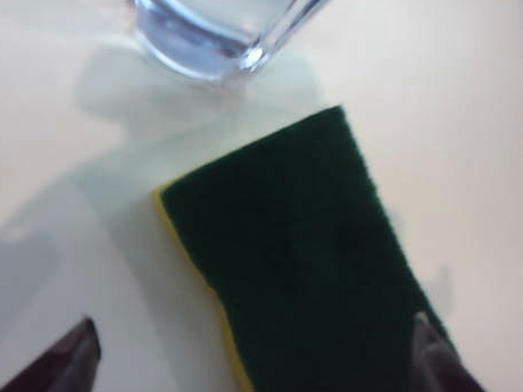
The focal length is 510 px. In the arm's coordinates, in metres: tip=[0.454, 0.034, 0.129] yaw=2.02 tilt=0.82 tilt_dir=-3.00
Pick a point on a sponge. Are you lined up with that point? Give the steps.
Sponge: pixel (299, 260)
Where the gripper would land, going straight down: (189, 305)
Gap right in the image ≈ 0.031 m
Gap up in the image ≈ 0.016 m
Image right, in the arm's axes = (cos(yaw), sin(yaw)) = (cos(2.02), sin(2.02)) = (-0.434, 0.901)
Image up, in the arm's axes = (-sin(yaw), cos(yaw)) = (-0.901, -0.434)
Move = gap right × image right + gap up × image up = 0.031 × (-0.434, 0.901) + 0.016 × (-0.901, -0.434) = (-0.028, 0.021) m
Target = tip + move = (0.454, 0.034) + (-0.028, 0.021) = (0.426, 0.055) m
Length of the move = √((-0.028)² + 0.021²) = 0.035 m
Lined up (within 0.02 m)? 0.035 ≥ 0.02, so no
